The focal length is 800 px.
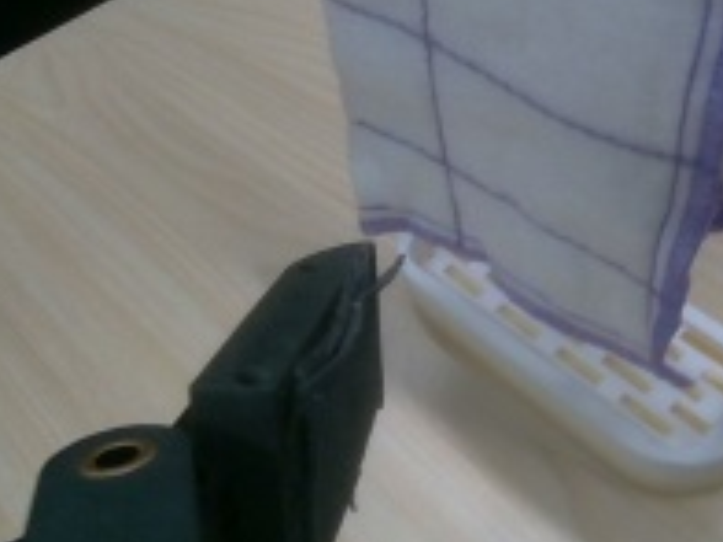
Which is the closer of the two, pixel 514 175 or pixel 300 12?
pixel 514 175

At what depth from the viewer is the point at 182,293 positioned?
0.385 meters

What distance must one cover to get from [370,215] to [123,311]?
0.152 metres

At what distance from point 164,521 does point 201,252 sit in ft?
1.126

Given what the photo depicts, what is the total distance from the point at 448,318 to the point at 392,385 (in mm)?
34

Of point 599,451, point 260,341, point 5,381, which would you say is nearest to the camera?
point 260,341

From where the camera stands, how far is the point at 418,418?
0.311 m

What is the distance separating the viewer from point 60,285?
407 mm

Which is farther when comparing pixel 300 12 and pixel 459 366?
pixel 300 12

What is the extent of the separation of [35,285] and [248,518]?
367 mm

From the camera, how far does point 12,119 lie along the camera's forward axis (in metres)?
0.505

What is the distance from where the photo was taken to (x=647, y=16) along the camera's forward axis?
15.4cm

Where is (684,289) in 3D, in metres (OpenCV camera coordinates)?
(0.084, 0.005, 0.197)

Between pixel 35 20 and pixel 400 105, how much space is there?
0.914 meters

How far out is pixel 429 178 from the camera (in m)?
0.258

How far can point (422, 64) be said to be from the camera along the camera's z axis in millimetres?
220

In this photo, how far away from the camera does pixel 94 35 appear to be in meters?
0.547

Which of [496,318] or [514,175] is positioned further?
[496,318]

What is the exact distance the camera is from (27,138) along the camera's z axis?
1.605ft

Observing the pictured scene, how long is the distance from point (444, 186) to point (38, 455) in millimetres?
203

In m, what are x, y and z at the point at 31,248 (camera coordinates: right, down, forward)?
(-0.156, -0.011, 0.428)

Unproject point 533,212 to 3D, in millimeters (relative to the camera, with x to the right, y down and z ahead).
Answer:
(49, -17, 225)

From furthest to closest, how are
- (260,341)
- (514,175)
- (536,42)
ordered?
(514,175)
(536,42)
(260,341)
